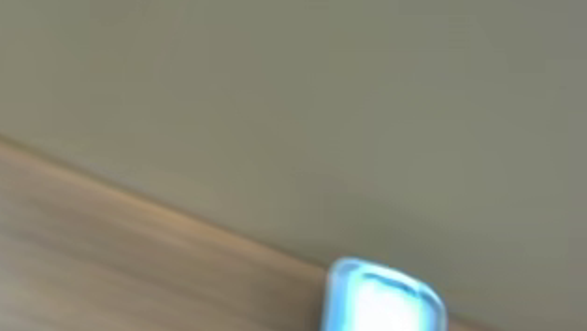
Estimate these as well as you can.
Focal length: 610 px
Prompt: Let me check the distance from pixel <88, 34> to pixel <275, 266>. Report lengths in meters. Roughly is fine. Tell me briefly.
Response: Going straight from pixel <88, 34> to pixel <275, 266> covers 0.31 meters.

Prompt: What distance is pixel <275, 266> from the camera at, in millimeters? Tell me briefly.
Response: From the lens, pixel <275, 266> is about 663 millimeters away.

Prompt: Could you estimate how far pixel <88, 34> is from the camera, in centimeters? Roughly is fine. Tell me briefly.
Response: The range from the camera to pixel <88, 34> is 51 centimeters.

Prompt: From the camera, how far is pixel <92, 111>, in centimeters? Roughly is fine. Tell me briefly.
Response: Along the camera's viewing axis, pixel <92, 111> is 57 centimeters out.

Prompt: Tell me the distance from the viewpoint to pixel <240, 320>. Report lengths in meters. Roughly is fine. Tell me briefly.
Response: The camera sees pixel <240, 320> at a depth of 0.60 meters.

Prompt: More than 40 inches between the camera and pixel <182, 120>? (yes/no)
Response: no

